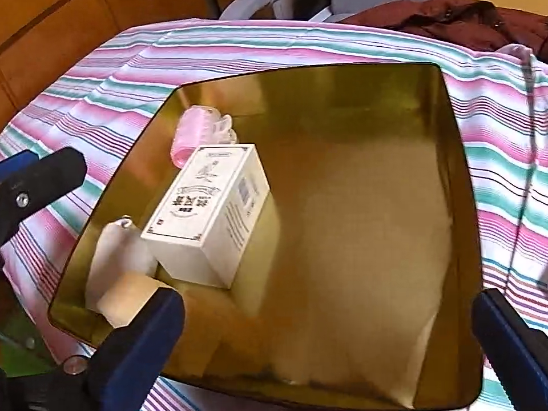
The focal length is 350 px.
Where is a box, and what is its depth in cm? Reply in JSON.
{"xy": [200, 229], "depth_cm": 20.5}
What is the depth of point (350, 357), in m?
0.20
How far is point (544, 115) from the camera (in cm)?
29.3
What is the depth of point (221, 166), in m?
0.24
